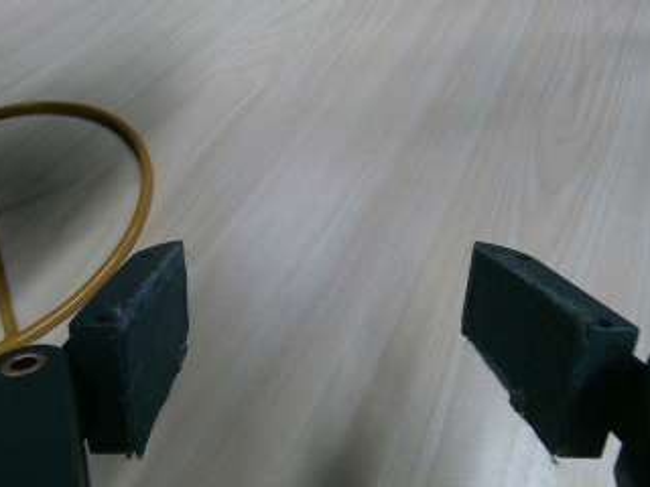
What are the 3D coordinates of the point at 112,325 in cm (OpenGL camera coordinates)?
(-3.3, -1.3, -6.5)

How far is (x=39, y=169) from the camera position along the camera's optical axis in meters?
0.209

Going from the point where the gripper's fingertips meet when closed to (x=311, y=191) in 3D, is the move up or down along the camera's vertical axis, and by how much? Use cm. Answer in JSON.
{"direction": "up", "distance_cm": 3.1}

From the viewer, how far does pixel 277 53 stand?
268mm

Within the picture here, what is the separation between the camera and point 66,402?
5.5cm

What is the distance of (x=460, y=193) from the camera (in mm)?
201

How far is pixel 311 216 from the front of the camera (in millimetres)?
193

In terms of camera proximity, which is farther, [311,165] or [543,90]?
[543,90]

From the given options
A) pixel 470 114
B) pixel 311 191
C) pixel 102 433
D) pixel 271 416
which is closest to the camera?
pixel 102 433

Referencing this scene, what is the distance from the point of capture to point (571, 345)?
0.241 ft

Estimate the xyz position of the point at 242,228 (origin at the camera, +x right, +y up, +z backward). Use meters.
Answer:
(-0.036, 0.007, -0.189)

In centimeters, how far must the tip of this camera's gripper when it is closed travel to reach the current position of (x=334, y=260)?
6.6

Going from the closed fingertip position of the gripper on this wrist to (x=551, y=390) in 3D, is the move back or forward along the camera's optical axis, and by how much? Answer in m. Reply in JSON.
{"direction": "back", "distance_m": 0.036}

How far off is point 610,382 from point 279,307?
113 millimetres

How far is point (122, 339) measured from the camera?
0.066 metres

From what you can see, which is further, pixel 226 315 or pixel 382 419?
pixel 226 315

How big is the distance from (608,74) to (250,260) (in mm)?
224

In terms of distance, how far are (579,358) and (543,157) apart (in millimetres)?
166

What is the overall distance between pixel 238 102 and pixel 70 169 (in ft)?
0.309

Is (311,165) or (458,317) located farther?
(311,165)

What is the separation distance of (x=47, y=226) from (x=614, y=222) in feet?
0.801

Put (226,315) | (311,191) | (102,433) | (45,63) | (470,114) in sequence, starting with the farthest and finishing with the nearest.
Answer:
(45,63) → (470,114) → (311,191) → (226,315) → (102,433)

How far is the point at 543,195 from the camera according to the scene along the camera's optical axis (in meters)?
0.201

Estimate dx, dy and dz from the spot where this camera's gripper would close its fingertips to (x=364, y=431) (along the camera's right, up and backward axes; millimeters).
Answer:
(12, -52, -28)

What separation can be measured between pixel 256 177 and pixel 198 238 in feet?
0.138

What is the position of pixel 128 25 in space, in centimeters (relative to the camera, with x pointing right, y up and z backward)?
(-13.5, 15.0, -29.1)

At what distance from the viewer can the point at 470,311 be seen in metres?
0.105
